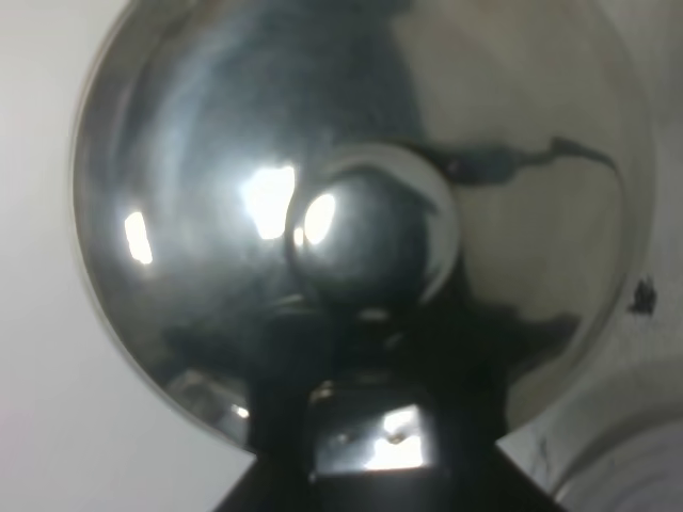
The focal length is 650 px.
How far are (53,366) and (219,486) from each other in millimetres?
58

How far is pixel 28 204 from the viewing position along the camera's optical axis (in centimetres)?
17.3

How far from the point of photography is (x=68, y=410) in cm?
18.7

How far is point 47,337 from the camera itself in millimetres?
182

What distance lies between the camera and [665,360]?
192 millimetres

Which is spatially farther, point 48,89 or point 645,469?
point 645,469

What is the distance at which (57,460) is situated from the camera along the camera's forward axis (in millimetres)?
190

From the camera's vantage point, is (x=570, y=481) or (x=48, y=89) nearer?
(x=48, y=89)

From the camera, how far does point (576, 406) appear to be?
193mm

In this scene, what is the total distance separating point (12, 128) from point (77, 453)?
0.305ft

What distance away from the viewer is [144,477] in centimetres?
19.0

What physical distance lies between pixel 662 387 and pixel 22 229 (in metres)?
0.19

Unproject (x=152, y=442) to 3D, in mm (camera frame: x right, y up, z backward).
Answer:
(-55, -53, -188)

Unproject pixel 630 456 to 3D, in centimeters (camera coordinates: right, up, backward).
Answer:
(8.7, -6.0, -19.9)

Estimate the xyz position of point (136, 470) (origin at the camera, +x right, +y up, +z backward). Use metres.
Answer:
(-0.060, -0.062, -0.191)

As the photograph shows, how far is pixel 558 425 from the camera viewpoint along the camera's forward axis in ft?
0.64

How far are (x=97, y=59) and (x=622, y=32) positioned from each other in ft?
0.44

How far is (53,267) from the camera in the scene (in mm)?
178

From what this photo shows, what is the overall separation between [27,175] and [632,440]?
188 mm

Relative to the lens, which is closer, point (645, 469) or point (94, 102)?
point (94, 102)

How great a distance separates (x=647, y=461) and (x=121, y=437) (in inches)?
6.18
